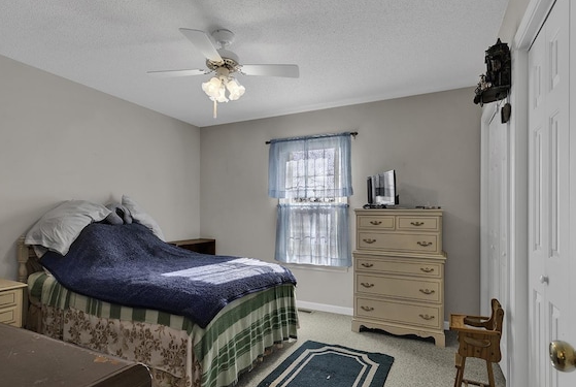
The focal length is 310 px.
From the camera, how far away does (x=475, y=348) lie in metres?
1.78

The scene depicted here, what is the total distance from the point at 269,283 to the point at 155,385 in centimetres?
105

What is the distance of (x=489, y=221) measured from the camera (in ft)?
9.04

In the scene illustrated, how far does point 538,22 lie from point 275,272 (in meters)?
2.42

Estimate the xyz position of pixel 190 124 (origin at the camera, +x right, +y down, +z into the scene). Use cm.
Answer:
(-152, -108, 488)

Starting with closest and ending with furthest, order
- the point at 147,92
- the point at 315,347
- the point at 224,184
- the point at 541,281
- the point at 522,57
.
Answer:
1. the point at 541,281
2. the point at 522,57
3. the point at 315,347
4. the point at 147,92
5. the point at 224,184

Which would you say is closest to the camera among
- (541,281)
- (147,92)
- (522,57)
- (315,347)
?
(541,281)

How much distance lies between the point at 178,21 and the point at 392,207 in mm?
2639

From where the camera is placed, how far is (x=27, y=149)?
3.01 m

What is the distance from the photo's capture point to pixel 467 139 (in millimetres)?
3256

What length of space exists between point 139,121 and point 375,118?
302 centimetres

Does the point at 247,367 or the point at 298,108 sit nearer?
the point at 247,367

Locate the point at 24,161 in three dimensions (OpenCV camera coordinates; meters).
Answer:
(-2.46, -0.30, 2.99)

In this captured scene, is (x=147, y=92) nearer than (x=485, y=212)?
No

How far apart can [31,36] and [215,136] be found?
2.55 metres

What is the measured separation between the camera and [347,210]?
3858mm

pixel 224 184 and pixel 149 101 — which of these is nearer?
pixel 149 101

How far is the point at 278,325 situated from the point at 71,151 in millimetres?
2810

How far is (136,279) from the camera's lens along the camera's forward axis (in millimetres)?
2384

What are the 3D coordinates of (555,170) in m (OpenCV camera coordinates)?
(1.10, -0.09, 1.20)

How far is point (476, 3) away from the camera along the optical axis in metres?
1.99

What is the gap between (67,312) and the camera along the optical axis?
99.5 inches

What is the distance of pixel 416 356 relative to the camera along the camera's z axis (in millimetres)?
2629
